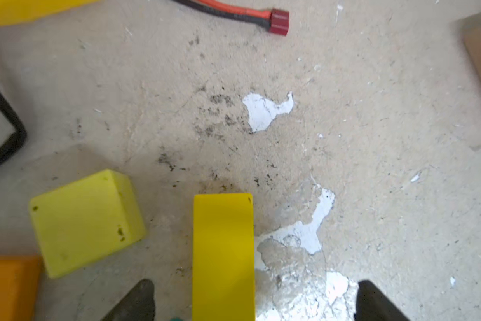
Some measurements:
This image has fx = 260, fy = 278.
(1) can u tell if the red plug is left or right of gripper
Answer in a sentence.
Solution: Aligning the TCP with the red plug requires a shift to the right.
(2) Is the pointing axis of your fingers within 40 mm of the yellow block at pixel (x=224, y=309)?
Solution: yep
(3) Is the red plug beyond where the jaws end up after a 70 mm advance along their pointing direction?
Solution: yep
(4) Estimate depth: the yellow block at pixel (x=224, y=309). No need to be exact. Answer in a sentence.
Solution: The yellow block at pixel (x=224, y=309) is at a depth of 112 mm.
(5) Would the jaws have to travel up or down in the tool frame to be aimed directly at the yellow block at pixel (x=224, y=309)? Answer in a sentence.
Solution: In the end effector's frame, pointing straight at the yellow block at pixel (x=224, y=309) requires the gripper to move down.
